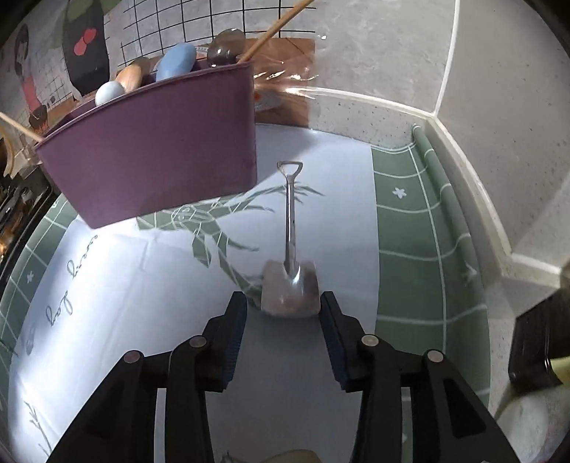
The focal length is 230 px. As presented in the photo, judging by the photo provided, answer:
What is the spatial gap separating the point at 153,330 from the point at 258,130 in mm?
232

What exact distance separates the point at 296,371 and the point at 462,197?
0.16 meters

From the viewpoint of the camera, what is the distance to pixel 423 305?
118 mm

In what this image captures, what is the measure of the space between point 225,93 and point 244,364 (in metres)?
0.16

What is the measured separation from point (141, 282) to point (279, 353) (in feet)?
0.34

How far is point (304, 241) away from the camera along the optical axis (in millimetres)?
153

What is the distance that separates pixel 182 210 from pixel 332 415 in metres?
0.18

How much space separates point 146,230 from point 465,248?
0.23 metres

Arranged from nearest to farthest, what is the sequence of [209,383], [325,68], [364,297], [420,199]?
[209,383], [364,297], [420,199], [325,68]

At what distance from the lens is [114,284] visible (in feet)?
0.42

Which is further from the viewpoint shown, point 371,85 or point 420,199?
point 371,85

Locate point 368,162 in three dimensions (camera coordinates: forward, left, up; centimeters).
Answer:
(21.6, -8.6, 7.1)

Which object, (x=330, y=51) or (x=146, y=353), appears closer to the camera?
(x=146, y=353)

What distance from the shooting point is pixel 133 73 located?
0.12 metres

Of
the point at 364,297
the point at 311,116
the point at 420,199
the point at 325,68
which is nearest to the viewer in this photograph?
the point at 364,297

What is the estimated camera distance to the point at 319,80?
0.21 metres

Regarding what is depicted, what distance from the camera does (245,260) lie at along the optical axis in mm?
143

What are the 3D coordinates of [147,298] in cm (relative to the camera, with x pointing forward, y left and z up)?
(12.4, 8.9, -4.3)

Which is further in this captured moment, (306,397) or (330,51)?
(330,51)

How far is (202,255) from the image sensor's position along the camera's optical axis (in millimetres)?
145

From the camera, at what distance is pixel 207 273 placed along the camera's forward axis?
13.7 cm

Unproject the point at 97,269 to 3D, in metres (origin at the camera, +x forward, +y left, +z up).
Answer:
(0.135, 0.151, -0.029)

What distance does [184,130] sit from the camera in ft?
0.42
